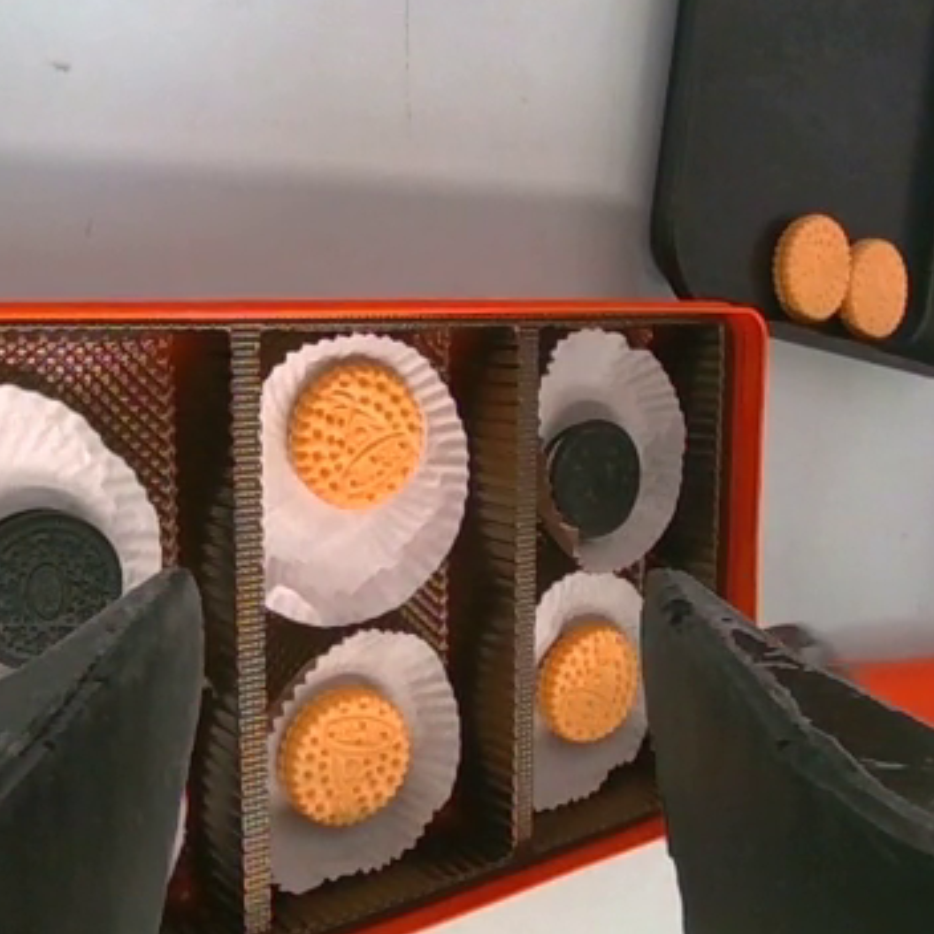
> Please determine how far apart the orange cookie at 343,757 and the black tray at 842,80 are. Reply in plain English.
A string stretched from the orange cookie at 343,757 to the black tray at 842,80 would measure 0.385 m.
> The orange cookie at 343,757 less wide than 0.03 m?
no
